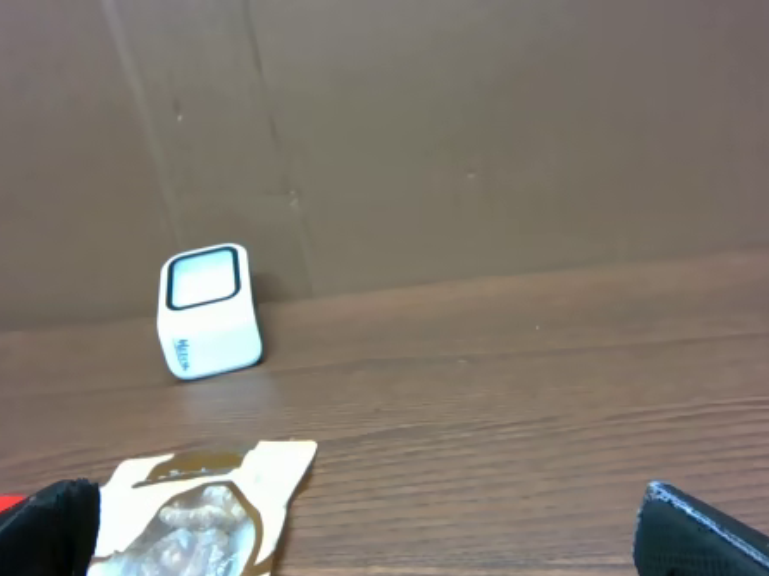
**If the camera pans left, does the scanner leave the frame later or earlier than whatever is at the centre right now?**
Later

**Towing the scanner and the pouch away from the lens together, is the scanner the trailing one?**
No

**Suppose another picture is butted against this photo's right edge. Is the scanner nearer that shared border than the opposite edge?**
No

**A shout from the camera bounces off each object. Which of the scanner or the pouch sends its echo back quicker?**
The pouch

